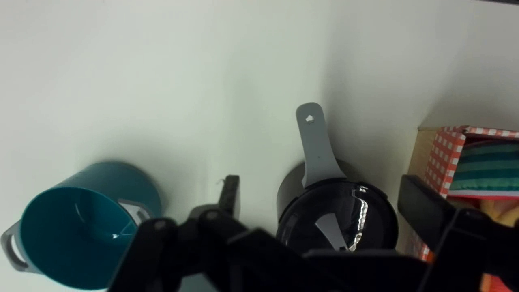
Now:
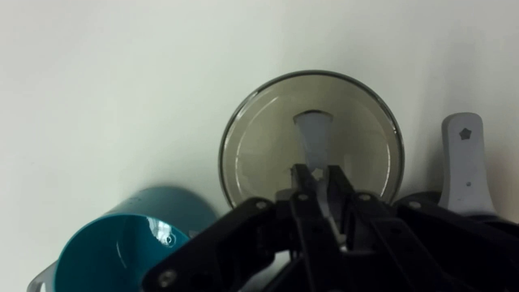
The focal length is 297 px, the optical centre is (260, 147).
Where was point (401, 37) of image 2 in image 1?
[289, 34]
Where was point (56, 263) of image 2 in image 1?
[19, 221]
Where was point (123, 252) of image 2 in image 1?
[81, 211]
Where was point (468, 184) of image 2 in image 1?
[318, 156]
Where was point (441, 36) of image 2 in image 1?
[322, 33]
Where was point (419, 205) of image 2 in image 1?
on the gripper
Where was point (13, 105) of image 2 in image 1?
out of view
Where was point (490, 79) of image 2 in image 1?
[363, 68]
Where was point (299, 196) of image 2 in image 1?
on the gripper
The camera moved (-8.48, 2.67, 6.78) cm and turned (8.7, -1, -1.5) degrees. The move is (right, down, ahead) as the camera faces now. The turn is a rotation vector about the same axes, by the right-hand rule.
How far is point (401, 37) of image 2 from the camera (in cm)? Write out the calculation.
In image 1: (289, 34)
Lens distortion: small
Corrected for the turn = (289, 34) rotated by (-8.7, 1, 1.5) degrees = (295, 84)
Disparity in x = 295 − 401 = -106 px
Pixels from centre = 295 − 260 = 35 px
Depth = (focal length × move right − pixels from centre × move ahead) ÷ disparity = (297 × (-8.48) − 35 × 6.78) ÷ (-106) = (-2518.56 − 237.3) ÷ (-106) = -2755.86 ÷ (-106) = 26.0 cm
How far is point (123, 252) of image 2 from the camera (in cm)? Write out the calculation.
In image 1: (81, 211)
Lens distortion: small
Corrected for the turn = (81, 211) rotated by (-8.7, 1, 1.5) degrees = (78, 254)
Disparity in x = 78 − 123 = -45 px
Pixels from centre = 78 − 260 = -182 px
Depth = (focal length × move right − pixels from centre × move ahead) ÷ disparity = (297 × (-8.48) − (-182) × 6.78) ÷ (-45) = (-2518.56 − (-1233.96)) ÷ (-45) = -1284.6 ÷ (-45) = 28.5 cm
